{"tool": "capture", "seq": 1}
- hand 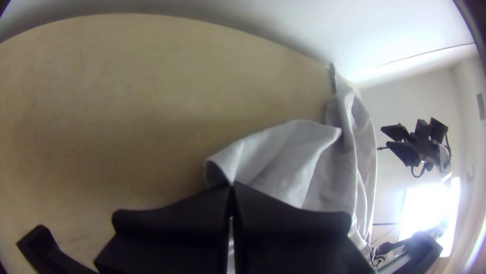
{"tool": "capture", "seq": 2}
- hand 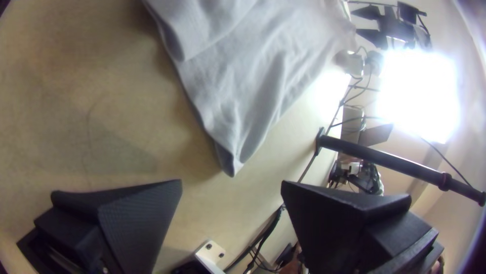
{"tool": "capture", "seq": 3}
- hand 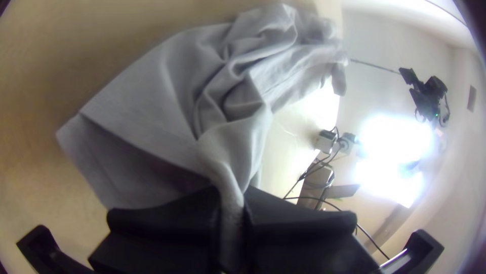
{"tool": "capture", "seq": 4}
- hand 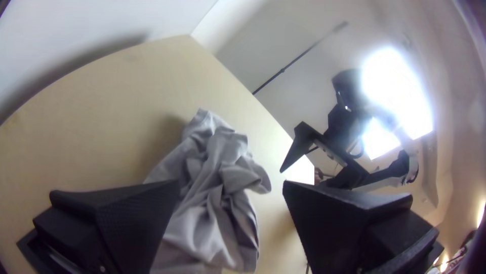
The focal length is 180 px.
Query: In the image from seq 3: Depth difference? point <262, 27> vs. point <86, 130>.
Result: 0.062 meters
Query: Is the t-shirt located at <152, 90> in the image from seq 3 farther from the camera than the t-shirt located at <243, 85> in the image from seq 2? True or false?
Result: false
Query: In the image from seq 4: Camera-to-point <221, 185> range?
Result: 0.252 meters
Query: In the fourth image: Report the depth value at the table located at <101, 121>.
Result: 0.237 meters
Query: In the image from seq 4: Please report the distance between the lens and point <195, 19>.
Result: 0.699 meters
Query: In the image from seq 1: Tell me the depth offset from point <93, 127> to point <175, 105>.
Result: 0.033 meters
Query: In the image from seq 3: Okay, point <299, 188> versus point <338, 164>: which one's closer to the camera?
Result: point <299, 188>
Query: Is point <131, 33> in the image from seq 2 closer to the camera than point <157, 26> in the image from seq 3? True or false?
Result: true
